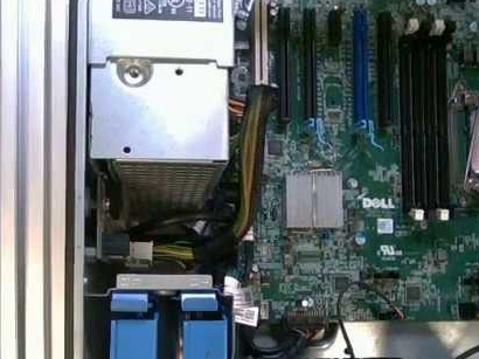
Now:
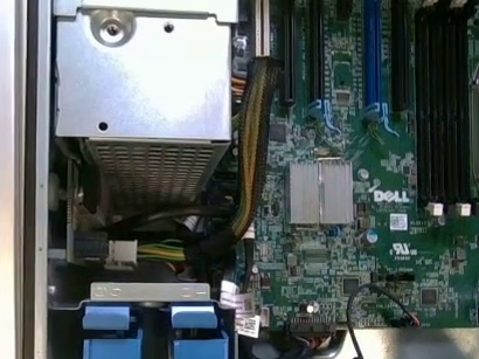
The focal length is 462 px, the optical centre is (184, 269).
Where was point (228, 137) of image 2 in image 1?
[226, 157]
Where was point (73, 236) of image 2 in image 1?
[101, 238]
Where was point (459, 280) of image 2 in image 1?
[441, 277]
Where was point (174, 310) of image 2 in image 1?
[183, 296]
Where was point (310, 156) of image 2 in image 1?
[304, 167]
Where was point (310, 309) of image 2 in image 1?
[305, 303]
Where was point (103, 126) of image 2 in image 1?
[127, 150]
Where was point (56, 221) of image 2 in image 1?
[89, 225]
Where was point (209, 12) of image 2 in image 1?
[211, 58]
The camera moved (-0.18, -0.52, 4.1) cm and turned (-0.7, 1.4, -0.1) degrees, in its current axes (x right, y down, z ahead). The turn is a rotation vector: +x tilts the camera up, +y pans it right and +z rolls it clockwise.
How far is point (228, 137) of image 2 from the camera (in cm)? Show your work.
In image 1: (226, 157)
Lens distortion: small
With the camera's turn undone = (226, 157) rotated by (0.7, -1.4, 0.1) degrees = (215, 151)
Parallax in y = 151 − 137 = 14 px
Pixels from centre = 151 − 269 = -118 px
Depth = (focal length × move down − pixels from centre × move ahead) / parallax = (462 × (-0.52) − (-118) × 4.1) / 14 = (-240.24 − (-483.8)) / 14 = 243.56 / 14 = 17.4 cm
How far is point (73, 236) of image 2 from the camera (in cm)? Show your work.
In image 1: (101, 238)
Lens distortion: small
With the camera's turn undone = (101, 238) rotated by (0.7, -1.4, 0.1) degrees = (89, 232)
Parallax in x = 89 − 73 = 16 px
Pixels from centre = 89 − 184 = -95 px
Depth = (focal length × move right − pixels from centre × move ahead) / parallax = (462 × (-0.18) − (-95) × 4.1) / 16 = (-83.16 − (-389.5)) / 16 = 306.34 / 16 = 19.1 cm
